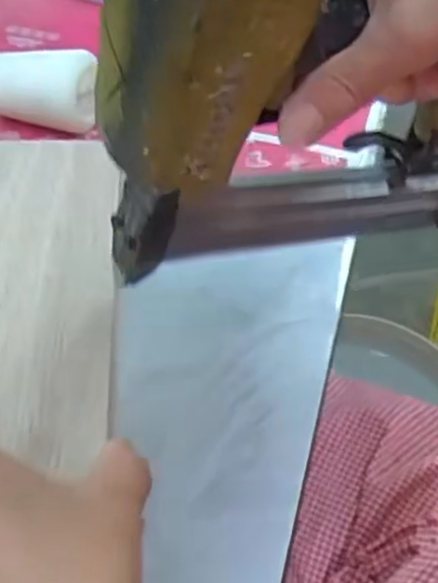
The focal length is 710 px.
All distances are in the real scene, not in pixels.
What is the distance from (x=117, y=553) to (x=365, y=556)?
0.894 ft

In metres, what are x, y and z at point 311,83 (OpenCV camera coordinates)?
(0.035, -0.077, 0.260)

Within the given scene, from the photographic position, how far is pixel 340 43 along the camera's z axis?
25.8 centimetres

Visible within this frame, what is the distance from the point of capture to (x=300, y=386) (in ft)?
1.389

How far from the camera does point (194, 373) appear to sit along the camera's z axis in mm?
402

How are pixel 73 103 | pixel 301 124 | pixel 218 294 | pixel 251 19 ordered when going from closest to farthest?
pixel 251 19
pixel 301 124
pixel 218 294
pixel 73 103

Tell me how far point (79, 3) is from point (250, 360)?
495mm

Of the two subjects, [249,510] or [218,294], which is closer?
[249,510]

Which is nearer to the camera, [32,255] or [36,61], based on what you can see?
[32,255]

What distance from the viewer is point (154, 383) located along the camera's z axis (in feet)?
1.272

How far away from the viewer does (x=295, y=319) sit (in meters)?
0.445

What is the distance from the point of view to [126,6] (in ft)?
0.733

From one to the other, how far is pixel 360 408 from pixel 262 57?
328mm

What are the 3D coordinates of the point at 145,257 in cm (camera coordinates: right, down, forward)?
(-3.1, -1.5, 29.9)

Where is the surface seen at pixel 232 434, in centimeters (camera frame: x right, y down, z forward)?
(0.7, 7.6, 39.0)

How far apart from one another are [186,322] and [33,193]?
0.367 ft

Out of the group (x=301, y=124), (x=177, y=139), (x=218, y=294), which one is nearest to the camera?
(x=177, y=139)

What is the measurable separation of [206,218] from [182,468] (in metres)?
0.136

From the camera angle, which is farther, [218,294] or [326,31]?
[218,294]

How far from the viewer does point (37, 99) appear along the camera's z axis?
22.18 inches

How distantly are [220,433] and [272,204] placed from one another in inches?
5.29

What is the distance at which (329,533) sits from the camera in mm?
459

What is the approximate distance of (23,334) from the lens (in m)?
0.317
